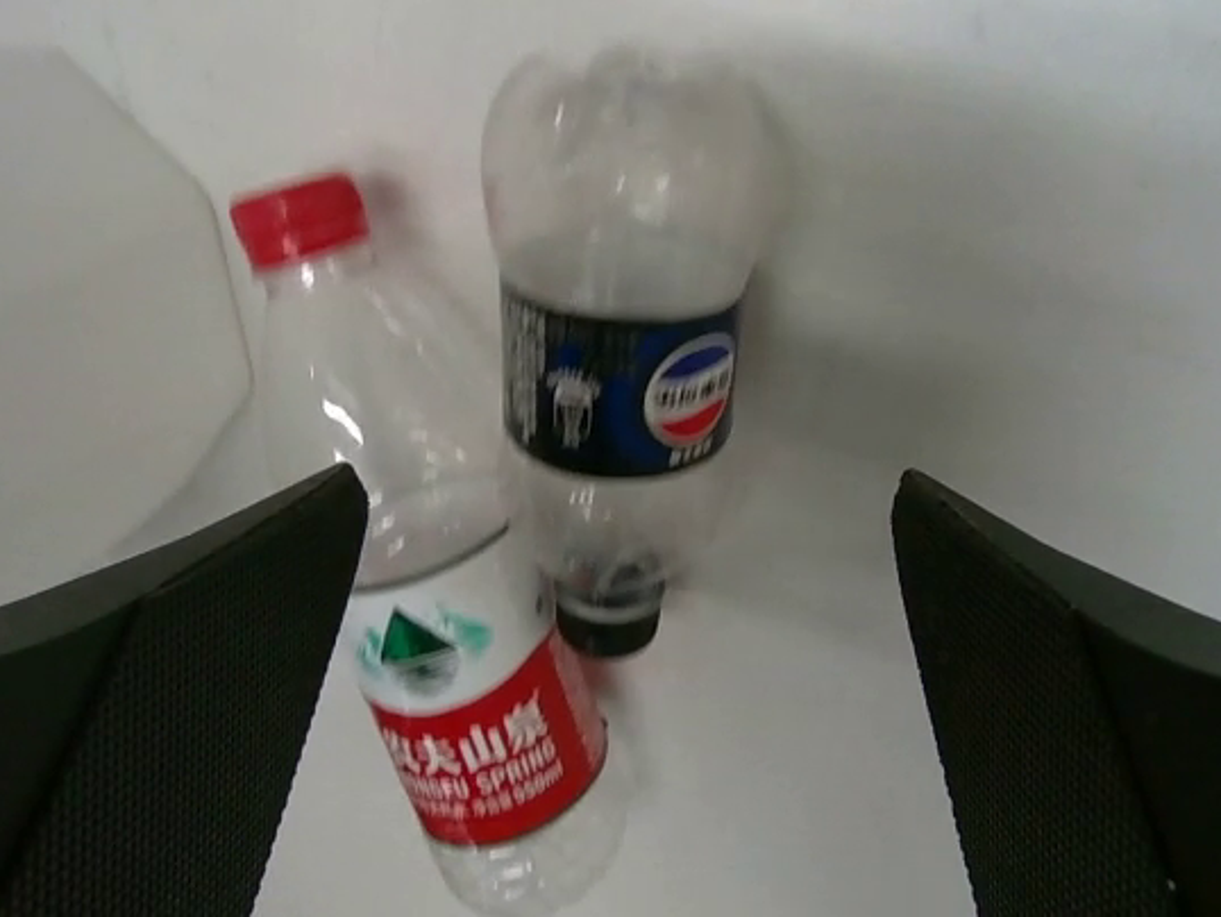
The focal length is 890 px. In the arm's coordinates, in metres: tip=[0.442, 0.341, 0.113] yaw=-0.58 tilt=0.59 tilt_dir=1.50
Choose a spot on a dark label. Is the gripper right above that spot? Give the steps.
Dark label: at (609, 396)
Spot straight below the gripper: (714, 373)
Gap right in the image ~ -0.020 m
Gap up in the image ~ -0.004 m
Image right, in the arm's axes = (cos(yaw), sin(yaw)) = (cos(-0.58), sin(-0.58)) = (0.836, -0.548)
Image up, in the arm's axes = (-sin(yaw), cos(yaw)) = (0.548, 0.836)
Move = gap right * image right + gap up * image up = -0.020 * (0.836, -0.548) + (-0.004) * (0.548, 0.836) = (-0.019, 0.008) m
Target = tip + move = (0.442, 0.341) + (-0.019, 0.008) = (0.423, 0.349) m
Length of the move = sqrt((-0.019)**2 + 0.008**2) = 0.021 m
Lined up (within 0.02 m)? 0.021 >= 0.02, so no
